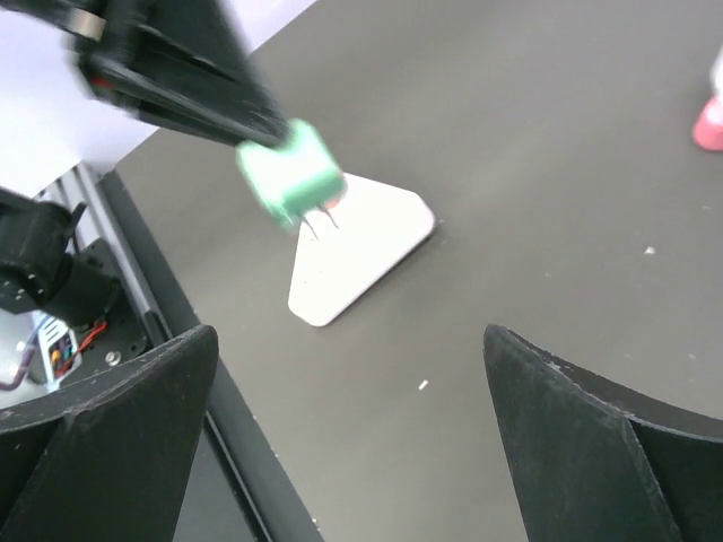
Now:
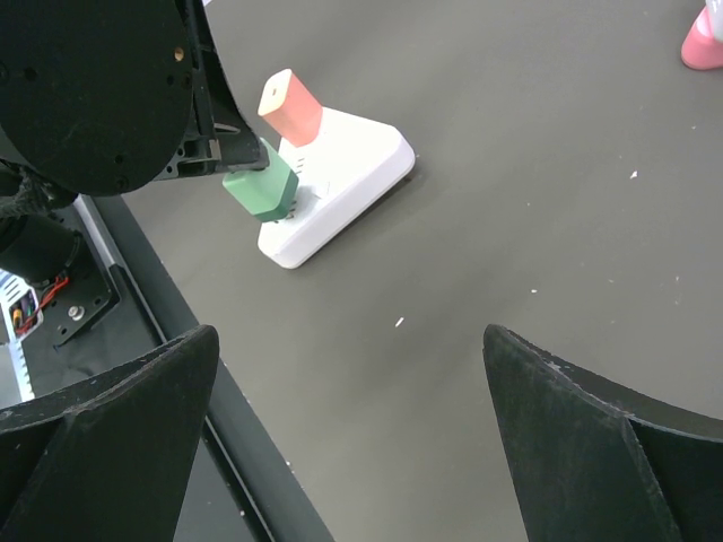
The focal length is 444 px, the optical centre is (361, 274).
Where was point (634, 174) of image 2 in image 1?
[649, 249]
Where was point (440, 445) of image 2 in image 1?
[459, 509]
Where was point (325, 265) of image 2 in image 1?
[351, 323]
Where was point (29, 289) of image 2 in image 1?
[68, 331]
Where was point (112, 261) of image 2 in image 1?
[147, 307]
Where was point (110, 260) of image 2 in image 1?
[145, 306]
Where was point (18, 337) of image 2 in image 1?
[56, 378]
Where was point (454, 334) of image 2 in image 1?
[474, 399]
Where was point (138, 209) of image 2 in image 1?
[172, 254]
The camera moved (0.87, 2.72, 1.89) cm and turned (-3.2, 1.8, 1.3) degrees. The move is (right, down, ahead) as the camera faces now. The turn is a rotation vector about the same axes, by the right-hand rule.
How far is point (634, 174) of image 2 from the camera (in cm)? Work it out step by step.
In image 1: (649, 249)
Lens distortion: small
With the camera's turn undone = (649, 249) rotated by (3.2, -1.8, -1.3) degrees = (630, 218)
Parallax in y = 218 − 174 = 44 px
Pixels from centre = 218 − 274 = -56 px
Depth = (focal length × move down − pixels from centre × move ahead) / parallax = (444 × 2.72 − (-56) × 1.89) / 44 = (1207.68 − (-105.84)) / 44 = 1313.52 / 44 = 29.9 cm
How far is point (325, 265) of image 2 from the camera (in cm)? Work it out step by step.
In image 1: (351, 323)
Lens distortion: small
With the camera's turn undone = (351, 323) rotated by (3.2, -1.8, -1.3) degrees = (338, 298)
Parallax in y = 298 − 265 = 33 px
Pixels from centre = 298 − 274 = 24 px
Depth = (focal length × move down − pixels from centre × move ahead) / parallax = (444 × 2.72 − 24 × 1.89) / 33 = (1207.68 − 45.36) / 33 = 1162.32 / 33 = 35.2 cm
